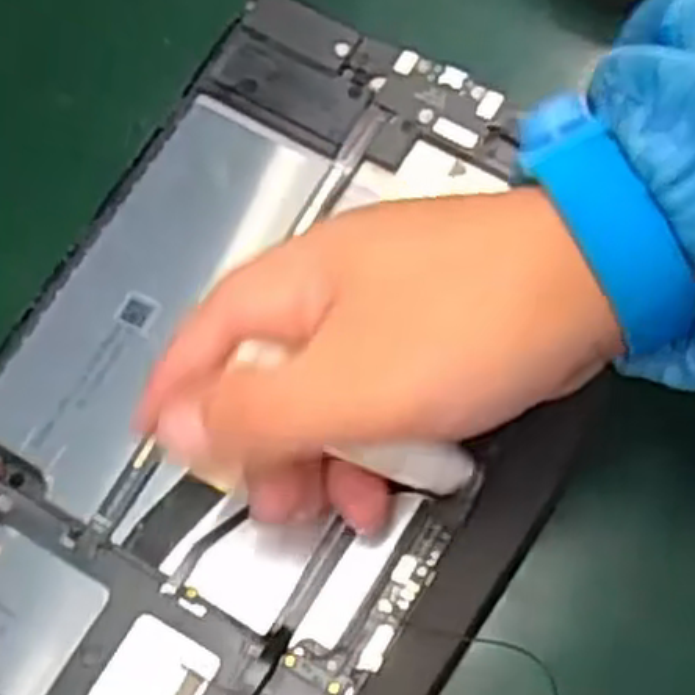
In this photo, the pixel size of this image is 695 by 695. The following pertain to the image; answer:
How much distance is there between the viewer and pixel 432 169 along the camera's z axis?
1.143 feet

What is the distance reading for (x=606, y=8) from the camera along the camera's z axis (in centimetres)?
39.1

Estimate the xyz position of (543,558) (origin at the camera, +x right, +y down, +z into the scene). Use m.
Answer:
(0.064, 0.068, 0.343)

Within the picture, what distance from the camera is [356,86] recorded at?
36.0cm

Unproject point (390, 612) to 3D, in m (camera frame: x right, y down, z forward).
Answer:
(0.012, 0.074, 0.294)

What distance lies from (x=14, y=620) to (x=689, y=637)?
0.676 ft

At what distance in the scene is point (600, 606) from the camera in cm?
33.7

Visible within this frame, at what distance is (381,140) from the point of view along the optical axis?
0.353 meters

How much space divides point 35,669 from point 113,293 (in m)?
0.118

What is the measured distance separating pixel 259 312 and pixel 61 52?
21.1cm

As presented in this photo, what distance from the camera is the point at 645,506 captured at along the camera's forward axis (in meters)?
0.343

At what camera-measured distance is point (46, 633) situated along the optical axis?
30.2cm

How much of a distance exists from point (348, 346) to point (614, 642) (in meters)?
0.156

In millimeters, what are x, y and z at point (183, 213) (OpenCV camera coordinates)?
(-52, -41, 351)

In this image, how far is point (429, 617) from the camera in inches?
11.66

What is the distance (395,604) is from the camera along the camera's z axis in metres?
0.295
